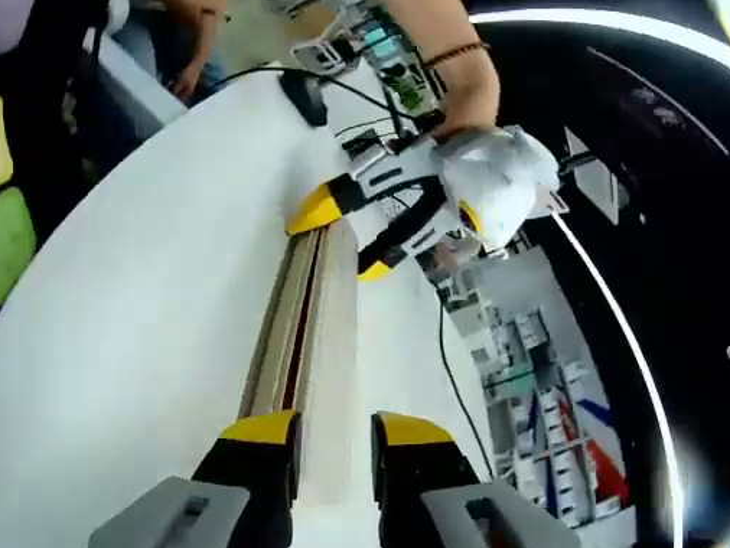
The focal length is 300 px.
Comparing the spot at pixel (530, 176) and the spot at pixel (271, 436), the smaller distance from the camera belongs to the spot at pixel (271, 436).
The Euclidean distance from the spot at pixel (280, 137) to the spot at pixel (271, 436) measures 0.29 metres.
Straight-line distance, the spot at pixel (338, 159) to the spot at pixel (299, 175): 0.16 metres.
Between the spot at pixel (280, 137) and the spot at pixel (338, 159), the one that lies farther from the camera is the spot at pixel (338, 159).
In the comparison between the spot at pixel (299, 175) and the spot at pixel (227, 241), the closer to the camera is the spot at pixel (227, 241).
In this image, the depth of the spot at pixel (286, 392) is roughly 0.14 metres.
